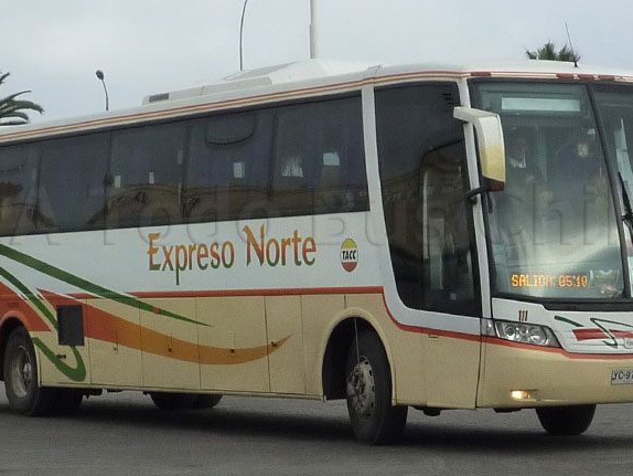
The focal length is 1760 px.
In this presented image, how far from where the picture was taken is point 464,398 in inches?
570

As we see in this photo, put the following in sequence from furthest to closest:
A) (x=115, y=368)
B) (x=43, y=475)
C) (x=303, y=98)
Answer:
(x=115, y=368), (x=303, y=98), (x=43, y=475)

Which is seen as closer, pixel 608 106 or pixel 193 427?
pixel 608 106

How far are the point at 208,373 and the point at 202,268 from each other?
3.51 feet

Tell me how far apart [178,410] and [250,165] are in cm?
604

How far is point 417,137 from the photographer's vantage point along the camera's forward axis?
1517cm

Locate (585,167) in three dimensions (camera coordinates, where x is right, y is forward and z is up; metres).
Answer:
(2.25, 14.69, 0.59)

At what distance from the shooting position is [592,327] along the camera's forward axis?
46.7ft

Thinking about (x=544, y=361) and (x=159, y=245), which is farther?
(x=159, y=245)

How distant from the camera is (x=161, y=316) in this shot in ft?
61.6

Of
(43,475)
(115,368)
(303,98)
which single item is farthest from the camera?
(115,368)

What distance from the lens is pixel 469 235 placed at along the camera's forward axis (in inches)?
571

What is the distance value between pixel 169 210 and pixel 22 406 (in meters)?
4.38

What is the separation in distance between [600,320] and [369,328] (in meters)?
2.33

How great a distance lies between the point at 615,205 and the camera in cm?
1462

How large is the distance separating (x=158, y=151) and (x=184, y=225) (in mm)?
995

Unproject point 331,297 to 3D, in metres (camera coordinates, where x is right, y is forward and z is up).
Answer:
(0.14, 16.14, -0.55)

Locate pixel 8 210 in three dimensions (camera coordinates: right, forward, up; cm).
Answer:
(-379, 2167, 34)

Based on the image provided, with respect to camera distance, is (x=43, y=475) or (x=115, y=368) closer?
(x=43, y=475)

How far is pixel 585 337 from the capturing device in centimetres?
1423

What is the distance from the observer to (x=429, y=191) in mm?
15011

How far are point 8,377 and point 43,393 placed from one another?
31.4 inches

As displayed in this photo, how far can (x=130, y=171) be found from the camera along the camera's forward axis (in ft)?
63.1
